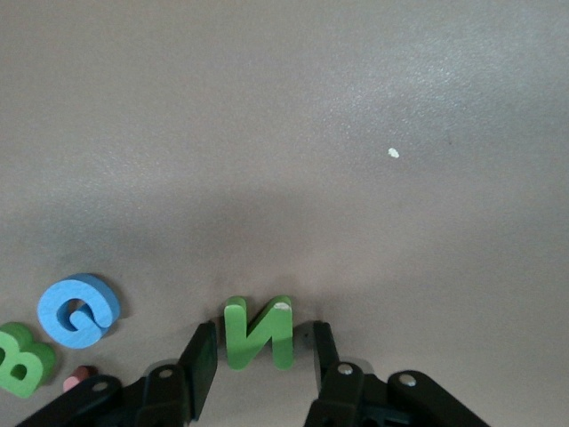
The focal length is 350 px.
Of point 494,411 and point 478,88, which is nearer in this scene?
point 478,88

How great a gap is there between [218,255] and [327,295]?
52mm

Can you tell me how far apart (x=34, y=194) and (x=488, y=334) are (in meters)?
0.214

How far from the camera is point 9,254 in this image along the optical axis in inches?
6.06

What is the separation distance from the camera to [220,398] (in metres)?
0.164

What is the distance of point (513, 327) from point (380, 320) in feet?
0.203

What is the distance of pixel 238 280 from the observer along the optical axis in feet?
0.507

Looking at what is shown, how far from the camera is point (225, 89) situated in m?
0.142

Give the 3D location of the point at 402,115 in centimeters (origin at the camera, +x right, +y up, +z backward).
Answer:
(4.8, 4.2, -14.3)

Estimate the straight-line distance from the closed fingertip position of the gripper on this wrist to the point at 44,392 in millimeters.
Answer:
110

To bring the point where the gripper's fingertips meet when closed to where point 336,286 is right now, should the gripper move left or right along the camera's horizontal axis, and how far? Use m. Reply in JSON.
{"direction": "right", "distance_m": 0.033}

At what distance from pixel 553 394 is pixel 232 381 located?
0.152 metres

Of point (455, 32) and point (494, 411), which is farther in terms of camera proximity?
point (494, 411)

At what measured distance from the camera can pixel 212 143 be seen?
0.477 feet

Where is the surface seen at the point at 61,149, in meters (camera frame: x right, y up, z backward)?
(-0.096, 0.028, -0.146)

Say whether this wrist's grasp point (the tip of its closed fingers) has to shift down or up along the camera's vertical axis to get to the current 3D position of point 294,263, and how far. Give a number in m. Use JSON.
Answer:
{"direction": "up", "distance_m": 0.038}

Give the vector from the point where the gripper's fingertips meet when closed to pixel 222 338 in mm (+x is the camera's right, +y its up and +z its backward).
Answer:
(-19, 3, 5)

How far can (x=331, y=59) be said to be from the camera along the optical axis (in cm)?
14.0

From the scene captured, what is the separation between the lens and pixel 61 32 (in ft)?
0.456

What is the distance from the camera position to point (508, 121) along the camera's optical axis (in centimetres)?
14.3

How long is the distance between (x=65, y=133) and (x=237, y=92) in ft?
0.249

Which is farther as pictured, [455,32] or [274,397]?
[274,397]

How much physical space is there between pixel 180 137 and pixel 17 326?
116mm

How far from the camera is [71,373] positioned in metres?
0.163

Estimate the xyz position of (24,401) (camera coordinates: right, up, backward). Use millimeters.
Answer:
(-127, -90, -166)
